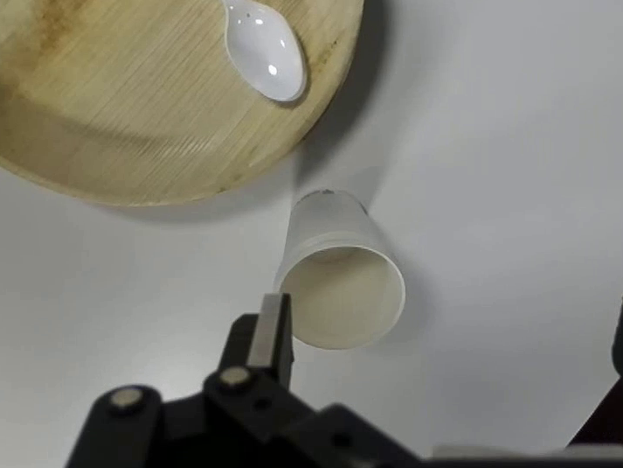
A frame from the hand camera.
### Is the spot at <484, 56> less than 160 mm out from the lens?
No

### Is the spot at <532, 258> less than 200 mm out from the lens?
No

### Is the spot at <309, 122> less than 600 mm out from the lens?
Yes

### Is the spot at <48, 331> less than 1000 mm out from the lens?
Yes

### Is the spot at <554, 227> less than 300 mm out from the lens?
No

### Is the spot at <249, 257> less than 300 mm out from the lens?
No

